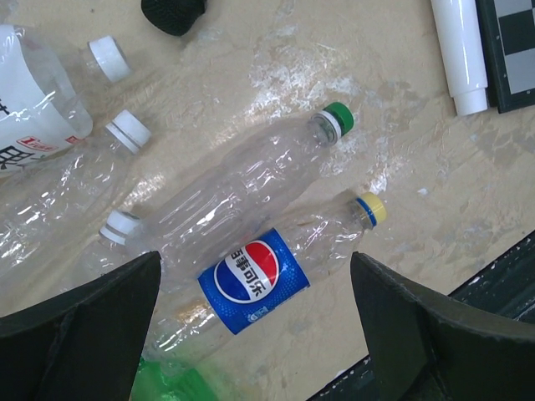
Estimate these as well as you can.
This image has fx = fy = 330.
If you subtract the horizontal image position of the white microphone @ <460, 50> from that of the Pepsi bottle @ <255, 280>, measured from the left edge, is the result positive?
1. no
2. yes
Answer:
1
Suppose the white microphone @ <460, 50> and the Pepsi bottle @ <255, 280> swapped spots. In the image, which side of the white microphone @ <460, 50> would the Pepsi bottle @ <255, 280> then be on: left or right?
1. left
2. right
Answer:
2
